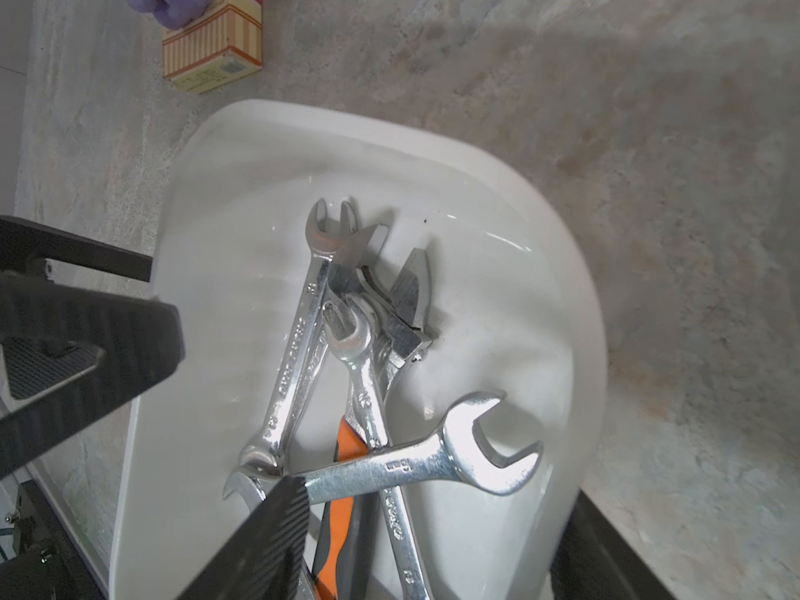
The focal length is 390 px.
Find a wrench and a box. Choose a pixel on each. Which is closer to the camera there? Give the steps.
Wrench: pixel (353, 246), depth ~ 16.6 cm
Box: pixel (213, 51), depth ~ 21.7 cm
Compare the depths: 16.6 < 21.7
Closer to the camera: wrench
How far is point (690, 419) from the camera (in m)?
0.122
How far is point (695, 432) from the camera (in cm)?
12.2
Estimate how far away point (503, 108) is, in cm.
15.3
